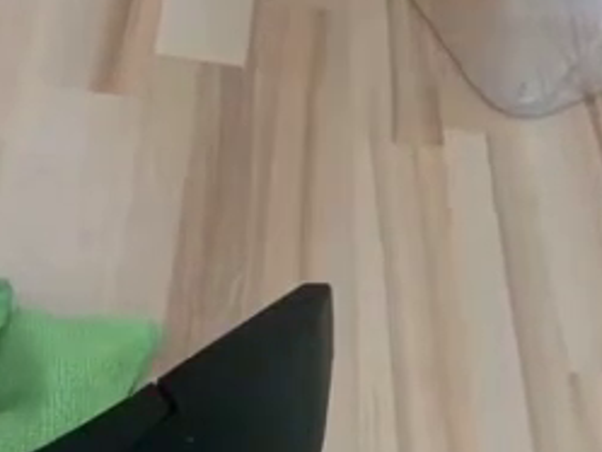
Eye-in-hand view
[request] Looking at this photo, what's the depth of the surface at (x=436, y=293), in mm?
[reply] 334 mm
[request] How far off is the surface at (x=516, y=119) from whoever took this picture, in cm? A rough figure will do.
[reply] 39 cm
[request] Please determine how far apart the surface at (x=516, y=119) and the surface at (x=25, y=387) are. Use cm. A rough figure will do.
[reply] 26 cm
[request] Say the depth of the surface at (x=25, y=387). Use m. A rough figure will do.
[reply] 0.26 m
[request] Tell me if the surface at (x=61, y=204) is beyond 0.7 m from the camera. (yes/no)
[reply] no
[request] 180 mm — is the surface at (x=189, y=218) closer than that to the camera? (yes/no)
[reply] no
